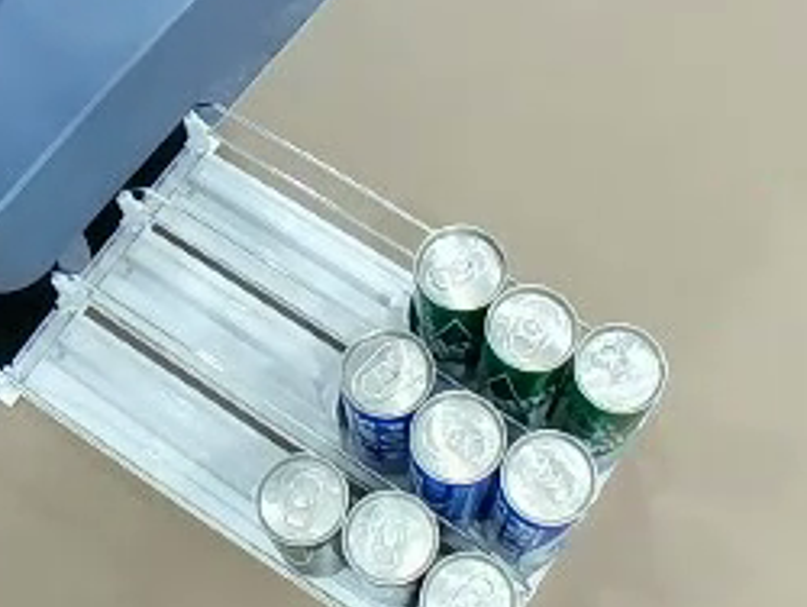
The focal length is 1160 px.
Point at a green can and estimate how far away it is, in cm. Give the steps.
Pixel: (531, 327)
Endpoints: (485, 333), (568, 371)
Apparent span = √((568 - 485)² + (371 - 333)²) = 91 px
Actual span ≈ 4.9 cm
Distance from the camera = focal length × actual span / apparent span = 1160 × 4.9 / 91 = 62.5 cm
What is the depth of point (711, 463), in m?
0.741
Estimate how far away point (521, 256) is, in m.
0.788
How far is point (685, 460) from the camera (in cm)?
74.3
